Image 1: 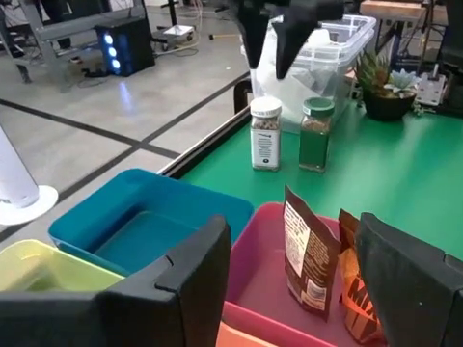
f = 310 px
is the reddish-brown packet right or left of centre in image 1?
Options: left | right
right
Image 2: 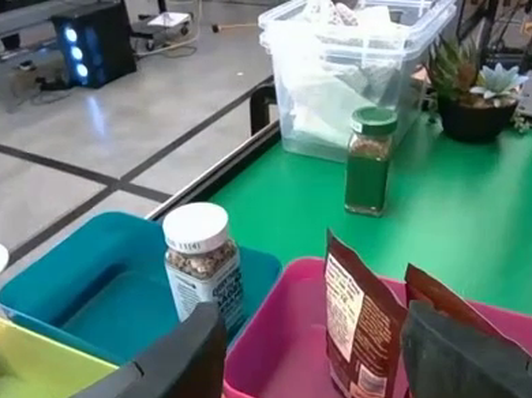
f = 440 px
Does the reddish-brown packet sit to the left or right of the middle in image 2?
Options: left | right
right
